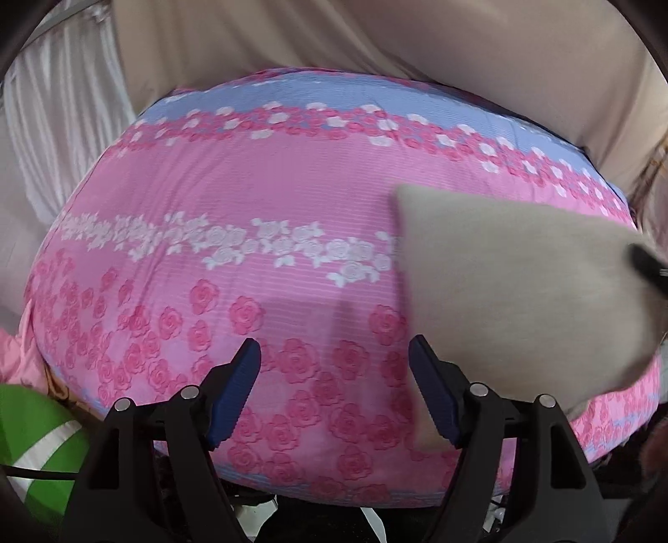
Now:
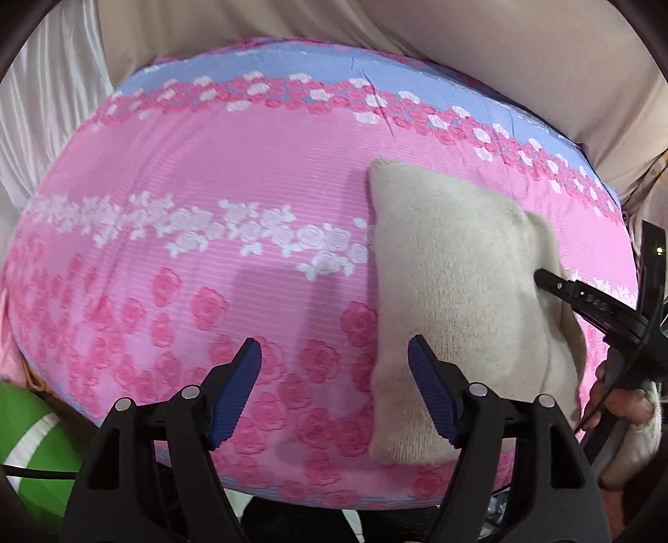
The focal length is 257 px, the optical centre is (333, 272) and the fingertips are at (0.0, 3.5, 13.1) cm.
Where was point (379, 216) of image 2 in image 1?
[401, 230]
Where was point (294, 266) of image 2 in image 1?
[324, 275]
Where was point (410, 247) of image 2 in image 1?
[432, 256]
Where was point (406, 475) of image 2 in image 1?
[436, 468]
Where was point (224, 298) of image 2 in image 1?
[260, 305]
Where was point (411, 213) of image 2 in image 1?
[431, 226]
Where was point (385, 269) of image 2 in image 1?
[410, 276]
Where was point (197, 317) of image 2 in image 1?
[234, 323]
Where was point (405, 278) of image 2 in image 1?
[429, 284]
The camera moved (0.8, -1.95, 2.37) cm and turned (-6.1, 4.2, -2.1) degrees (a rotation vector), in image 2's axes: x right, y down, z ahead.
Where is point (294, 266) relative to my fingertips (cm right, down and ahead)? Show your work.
Same point in image 1: (324, 275)
Lens distortion: small
With the camera's turn undone = (324, 275) rotated by (6.1, -4.2, 2.1) degrees = (305, 247)
Shift in y = 247 − 266 = -19 px
Pixels from centre = 247 − 272 = -25 px
Depth = (focal length × move down − pixels from centre × move ahead) ÷ shift = (257 × (-1.95) − (-25) × 2.37) ÷ (-19) = (-501.15 − (-59.25)) ÷ (-19) = -441.9 ÷ (-19) = 23.3 cm
Right of the camera = (x − centre x) × depth ÷ focal length = (294 − 333) × 23.3 ÷ 257 = -3.5 cm
Down from the camera = (y − centre y) × depth ÷ focal length = (266 − 272) × 23.3 ÷ 257 = -0.5 cm
From the fingertips = (right, down, depth) − fingertips = (-3.5, -0.5, 23.3) − (0.0, 3.5, 13.1) = (-3.5, -4.0, 10.2) cm
Would the fingertips close on that exact spot? no
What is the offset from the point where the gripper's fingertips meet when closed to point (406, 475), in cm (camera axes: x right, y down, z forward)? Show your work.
Same point in image 1: (436, 468)
Lens distortion: too large to triangulate
Depth ≈ 16.7 cm
Right of the camera ≈ 6.5 cm
Down from the camera ≈ 17.9 cm
From the fingertips = (right, down, depth) − fingertips = (6.5, 17.9, 16.7) − (0.0, 3.5, 13.1) = (6.5, 14.4, 3.6) cm
Would the fingertips close on that exact spot? no
